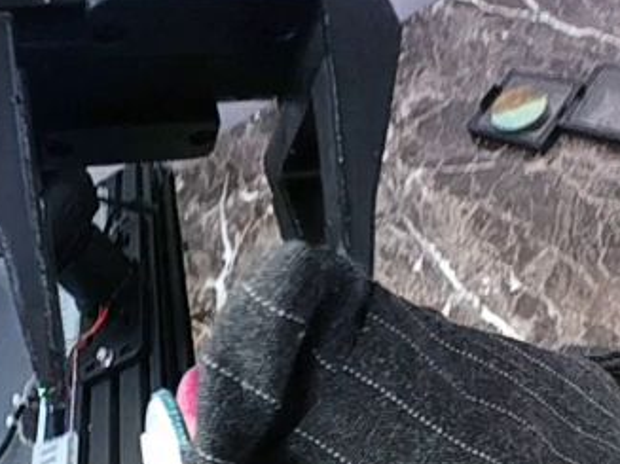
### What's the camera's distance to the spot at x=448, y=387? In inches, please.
4.2

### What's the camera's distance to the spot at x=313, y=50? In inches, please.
5.6

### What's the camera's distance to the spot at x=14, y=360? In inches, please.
22.7

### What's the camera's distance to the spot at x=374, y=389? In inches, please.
3.9

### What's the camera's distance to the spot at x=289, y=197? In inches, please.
6.6

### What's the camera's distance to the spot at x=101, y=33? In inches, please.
5.2

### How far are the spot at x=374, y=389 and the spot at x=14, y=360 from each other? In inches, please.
22.4

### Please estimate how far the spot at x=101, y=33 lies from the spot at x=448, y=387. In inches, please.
4.0

